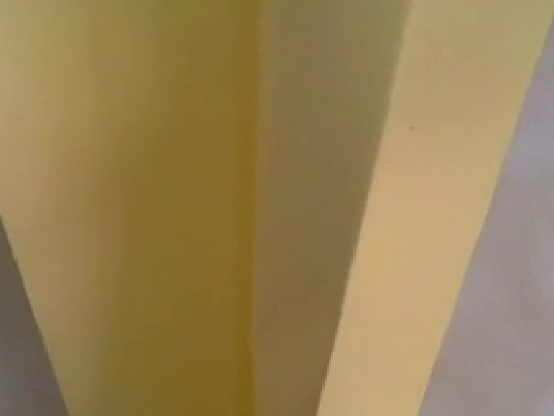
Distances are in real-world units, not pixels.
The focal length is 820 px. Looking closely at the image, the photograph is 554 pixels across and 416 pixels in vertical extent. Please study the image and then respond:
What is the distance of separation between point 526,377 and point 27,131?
0.258ft

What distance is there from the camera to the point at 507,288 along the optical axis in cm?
12.3

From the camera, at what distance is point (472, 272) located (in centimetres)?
12.1

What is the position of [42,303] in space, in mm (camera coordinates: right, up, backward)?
(-27, -11, -91)

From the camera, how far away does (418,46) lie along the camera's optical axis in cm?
12.4

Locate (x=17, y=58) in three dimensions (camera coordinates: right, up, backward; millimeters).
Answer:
(-31, 18, -96)

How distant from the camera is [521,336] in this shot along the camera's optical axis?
0.404 ft

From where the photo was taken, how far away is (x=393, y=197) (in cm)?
11.8

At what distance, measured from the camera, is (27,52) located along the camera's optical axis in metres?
0.10

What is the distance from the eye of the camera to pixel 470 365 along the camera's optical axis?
0.388 feet

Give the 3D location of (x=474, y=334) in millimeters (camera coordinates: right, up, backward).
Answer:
(28, -18, -120)

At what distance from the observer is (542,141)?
0.431ft

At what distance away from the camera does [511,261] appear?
0.12 meters

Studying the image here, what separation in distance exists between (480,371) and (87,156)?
0.209 feet
